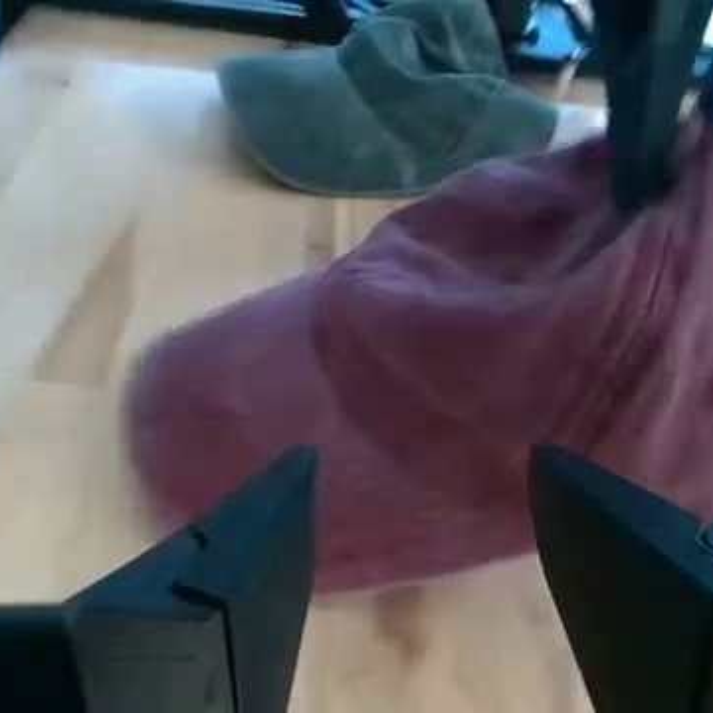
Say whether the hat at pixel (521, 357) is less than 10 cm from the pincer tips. Yes.
